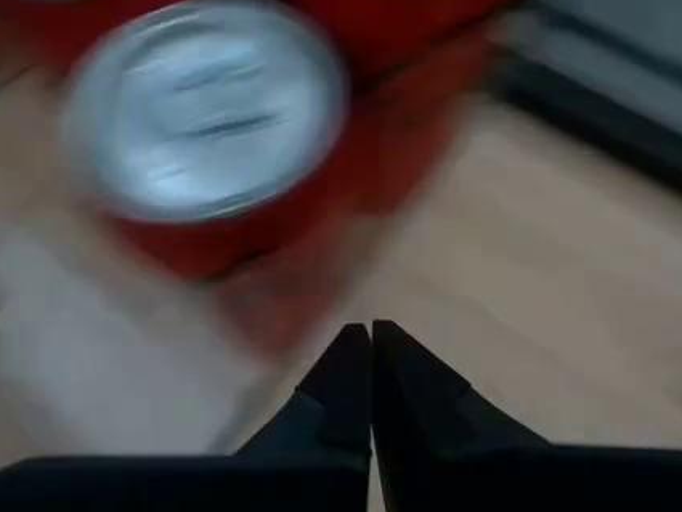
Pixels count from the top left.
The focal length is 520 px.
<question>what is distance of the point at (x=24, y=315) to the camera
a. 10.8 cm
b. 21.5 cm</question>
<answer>b</answer>
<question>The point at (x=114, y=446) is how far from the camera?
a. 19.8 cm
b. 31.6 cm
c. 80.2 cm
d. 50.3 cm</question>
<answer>a</answer>
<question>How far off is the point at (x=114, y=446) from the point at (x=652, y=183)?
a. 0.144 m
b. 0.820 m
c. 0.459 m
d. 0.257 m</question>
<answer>d</answer>
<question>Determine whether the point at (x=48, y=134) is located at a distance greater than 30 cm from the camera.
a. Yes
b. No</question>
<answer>b</answer>
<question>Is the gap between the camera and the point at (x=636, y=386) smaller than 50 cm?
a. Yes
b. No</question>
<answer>a</answer>
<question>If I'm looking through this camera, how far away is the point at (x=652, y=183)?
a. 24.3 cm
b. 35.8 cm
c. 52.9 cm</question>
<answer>a</answer>
